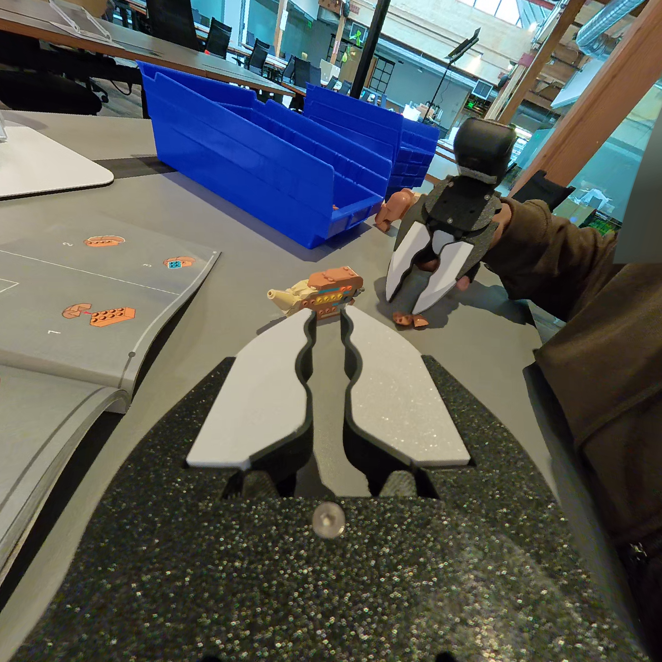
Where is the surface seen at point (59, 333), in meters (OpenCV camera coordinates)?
(-0.147, 0.001, 0.151)

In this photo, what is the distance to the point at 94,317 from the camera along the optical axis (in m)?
0.164

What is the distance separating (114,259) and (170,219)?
3.93 inches

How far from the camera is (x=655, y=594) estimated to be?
167 mm

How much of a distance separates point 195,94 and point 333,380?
0.348 metres

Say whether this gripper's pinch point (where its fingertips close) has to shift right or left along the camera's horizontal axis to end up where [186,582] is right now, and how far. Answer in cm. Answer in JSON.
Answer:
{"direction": "left", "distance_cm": 2.1}

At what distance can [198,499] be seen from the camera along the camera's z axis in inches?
2.22

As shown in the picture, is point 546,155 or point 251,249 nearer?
point 251,249

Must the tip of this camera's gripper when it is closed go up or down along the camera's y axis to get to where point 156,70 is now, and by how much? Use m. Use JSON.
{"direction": "up", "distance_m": 0.311}

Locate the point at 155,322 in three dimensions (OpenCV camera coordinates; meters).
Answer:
(-0.111, -0.005, 0.176)

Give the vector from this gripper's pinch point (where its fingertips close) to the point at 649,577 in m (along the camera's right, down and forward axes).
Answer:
(0.198, 0.162, 0.028)

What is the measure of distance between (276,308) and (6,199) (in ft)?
0.812

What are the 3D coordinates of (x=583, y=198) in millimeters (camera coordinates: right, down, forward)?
(3991, -2098, 4395)

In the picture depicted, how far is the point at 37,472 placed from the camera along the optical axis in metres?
0.101

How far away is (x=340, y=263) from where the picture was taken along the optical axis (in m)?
0.360

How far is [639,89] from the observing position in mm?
1112

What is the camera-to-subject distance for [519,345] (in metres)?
0.366

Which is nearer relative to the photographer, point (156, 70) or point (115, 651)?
point (115, 651)

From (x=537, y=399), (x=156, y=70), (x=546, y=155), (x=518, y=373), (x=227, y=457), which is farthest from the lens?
(x=546, y=155)

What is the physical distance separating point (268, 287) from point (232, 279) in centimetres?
3.4

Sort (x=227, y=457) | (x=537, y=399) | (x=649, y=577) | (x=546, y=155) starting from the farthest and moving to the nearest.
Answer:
(x=546, y=155) > (x=537, y=399) > (x=649, y=577) > (x=227, y=457)

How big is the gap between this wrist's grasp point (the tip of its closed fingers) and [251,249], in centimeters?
20.8

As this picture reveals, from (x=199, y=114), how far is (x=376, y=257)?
0.276 metres

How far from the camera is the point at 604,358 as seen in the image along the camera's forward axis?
0.248m

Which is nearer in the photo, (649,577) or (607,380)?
(649,577)

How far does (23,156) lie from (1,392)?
32.3 cm

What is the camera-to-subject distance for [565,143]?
1264 mm
